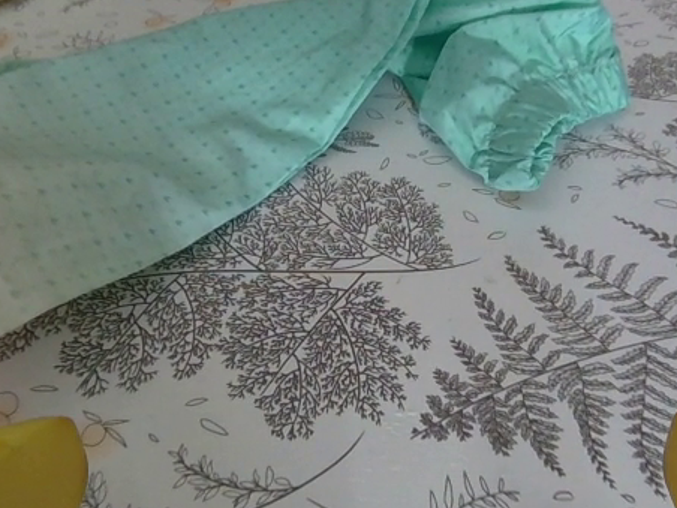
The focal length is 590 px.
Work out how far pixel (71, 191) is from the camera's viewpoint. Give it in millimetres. Looks like 181 mm.
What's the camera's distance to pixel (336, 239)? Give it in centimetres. I'd say 21 cm.
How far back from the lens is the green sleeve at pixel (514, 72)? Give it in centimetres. Looks like 22 cm.
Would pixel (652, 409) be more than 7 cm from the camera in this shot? yes
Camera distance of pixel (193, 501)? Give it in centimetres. That's 16 cm.
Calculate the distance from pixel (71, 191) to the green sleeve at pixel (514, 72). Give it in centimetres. Roughly 17 cm.
